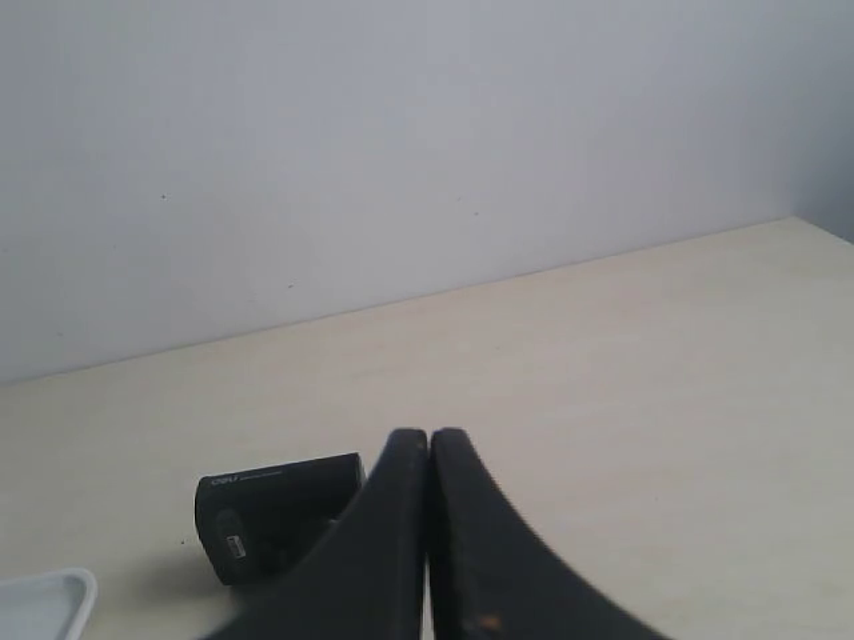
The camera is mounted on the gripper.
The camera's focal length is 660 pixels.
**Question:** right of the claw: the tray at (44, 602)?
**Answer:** nope

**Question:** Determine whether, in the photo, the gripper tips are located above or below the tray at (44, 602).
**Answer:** above

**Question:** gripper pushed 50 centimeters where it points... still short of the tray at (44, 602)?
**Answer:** nope

